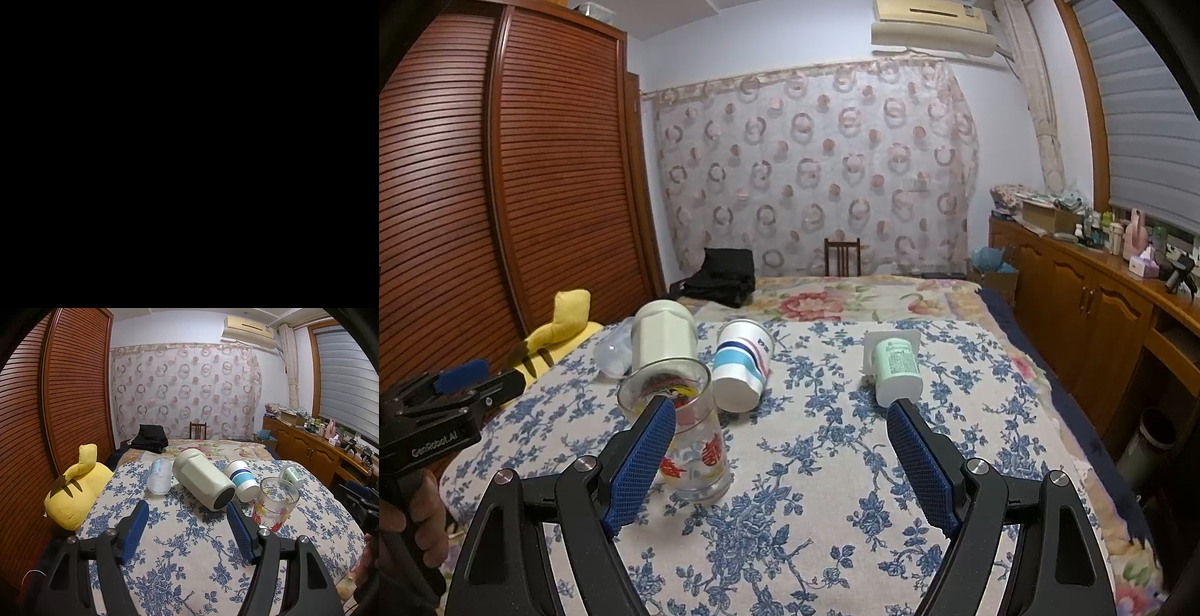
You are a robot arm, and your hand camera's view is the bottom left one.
[INFO] object width the frosted plastic cup @ (160, 475): 5 cm
[INFO] the cream tumbler @ (204, 479)/the small green cup @ (292, 475) farther from lens: the small green cup
[INFO] viewer distance to the frosted plastic cup @ (160, 475): 31 cm
[INFO] 3D dist the black bag @ (150, 439) to the blue-flowered cloth @ (185, 545): 114 cm
[INFO] farther from viewpoint the black bag @ (150, 439) vs the blue-flowered cloth @ (185, 545): the black bag
